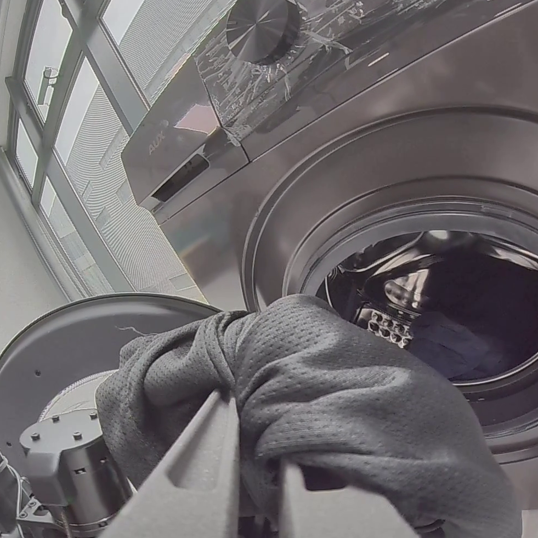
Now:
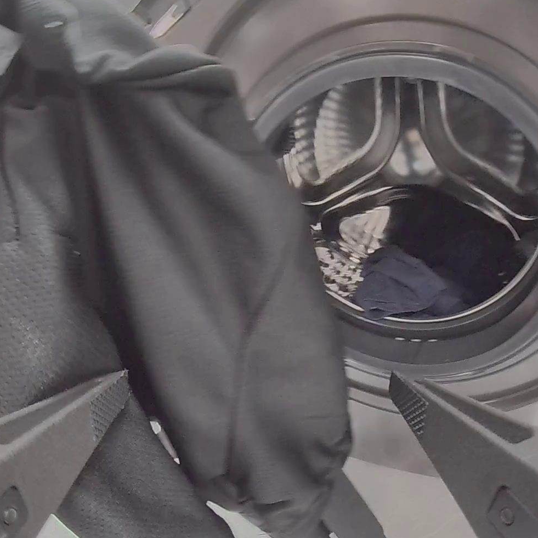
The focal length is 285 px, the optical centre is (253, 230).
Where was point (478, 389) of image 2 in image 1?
[518, 439]
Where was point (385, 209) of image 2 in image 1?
[425, 271]
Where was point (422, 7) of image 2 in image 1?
[467, 171]
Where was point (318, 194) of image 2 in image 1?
[360, 263]
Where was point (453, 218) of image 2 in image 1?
[489, 273]
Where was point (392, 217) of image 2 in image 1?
[431, 277]
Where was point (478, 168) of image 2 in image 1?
hidden
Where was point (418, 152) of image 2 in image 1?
hidden
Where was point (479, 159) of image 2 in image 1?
hidden
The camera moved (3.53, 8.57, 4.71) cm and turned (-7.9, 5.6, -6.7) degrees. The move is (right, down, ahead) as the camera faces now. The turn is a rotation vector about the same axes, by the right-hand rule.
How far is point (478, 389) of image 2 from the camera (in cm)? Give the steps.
In image 1: (518, 439)
Lens distortion: too large to triangulate
Depth by eye ≈ 22.5 cm
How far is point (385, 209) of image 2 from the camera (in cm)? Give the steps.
In image 1: (425, 271)
Lens distortion: too large to triangulate
Depth by eye ≈ 50.6 cm
